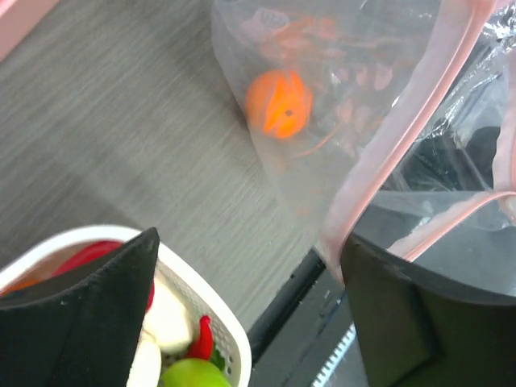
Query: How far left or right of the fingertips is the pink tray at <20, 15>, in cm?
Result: left: 18
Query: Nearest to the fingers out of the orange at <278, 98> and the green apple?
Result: green apple
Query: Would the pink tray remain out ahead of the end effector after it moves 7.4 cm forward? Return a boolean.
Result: True
